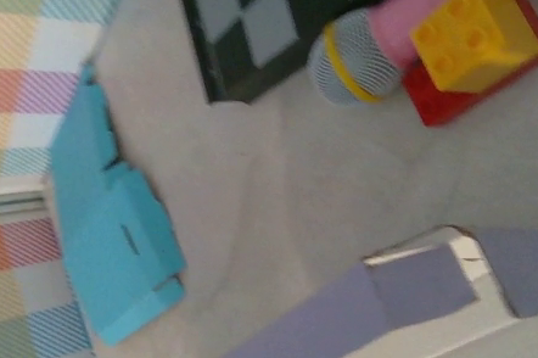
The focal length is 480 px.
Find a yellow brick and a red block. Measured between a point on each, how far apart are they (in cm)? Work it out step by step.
Yellow brick: pixel (477, 38), depth ≈ 19.4 cm
Red block: pixel (437, 106), depth ≈ 25.1 cm
Gap across the image ≈ 1.6 cm
Depth gap = 25.1 - 19.4 = 5.7 cm
Distance = √(gap across the image² + depth gap²) = √(1.6² + 5.7²) = 5.9 cm
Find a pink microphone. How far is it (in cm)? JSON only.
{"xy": [362, 56], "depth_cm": 25.2}
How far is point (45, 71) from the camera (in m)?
0.607
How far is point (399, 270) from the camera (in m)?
0.160
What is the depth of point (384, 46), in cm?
24.7
